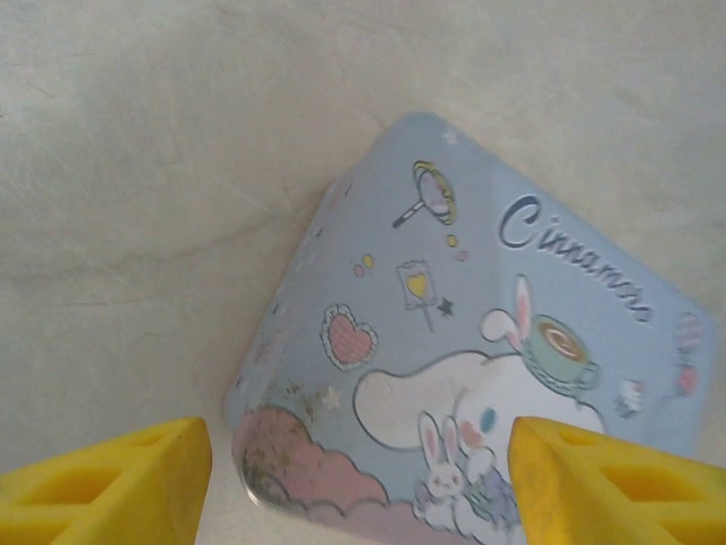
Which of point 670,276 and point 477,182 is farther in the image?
point 670,276

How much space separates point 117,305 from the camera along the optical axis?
0.570 feet

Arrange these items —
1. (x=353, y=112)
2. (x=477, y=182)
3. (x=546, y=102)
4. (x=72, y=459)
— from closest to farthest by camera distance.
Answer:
1. (x=72, y=459)
2. (x=477, y=182)
3. (x=353, y=112)
4. (x=546, y=102)

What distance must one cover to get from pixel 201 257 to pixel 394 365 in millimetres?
100

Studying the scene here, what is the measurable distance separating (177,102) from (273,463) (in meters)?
0.15

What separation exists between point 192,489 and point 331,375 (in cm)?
5.0

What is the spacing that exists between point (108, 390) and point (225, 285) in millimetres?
60

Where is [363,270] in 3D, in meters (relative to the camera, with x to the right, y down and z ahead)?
(0.002, -0.001, 0.133)

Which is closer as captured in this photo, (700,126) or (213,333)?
(213,333)

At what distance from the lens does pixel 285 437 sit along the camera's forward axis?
0.12 meters

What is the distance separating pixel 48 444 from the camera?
0.529ft

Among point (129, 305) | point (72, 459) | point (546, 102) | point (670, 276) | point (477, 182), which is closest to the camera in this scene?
point (72, 459)

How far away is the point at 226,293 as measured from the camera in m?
0.19

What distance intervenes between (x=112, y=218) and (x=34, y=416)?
78 mm

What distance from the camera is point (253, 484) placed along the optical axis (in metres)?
0.12

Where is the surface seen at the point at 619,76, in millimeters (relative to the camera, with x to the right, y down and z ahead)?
(179, -134, 299)

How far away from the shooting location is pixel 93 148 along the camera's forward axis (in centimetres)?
17.5

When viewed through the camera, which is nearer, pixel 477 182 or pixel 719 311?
pixel 477 182

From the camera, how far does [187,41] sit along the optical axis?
0.19 m

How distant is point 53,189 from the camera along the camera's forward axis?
16.9 cm

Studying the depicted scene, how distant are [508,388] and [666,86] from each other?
0.30 m

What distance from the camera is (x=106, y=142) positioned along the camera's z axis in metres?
0.18

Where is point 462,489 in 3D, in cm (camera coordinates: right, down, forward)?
(3.3, 6.8, 13.9)
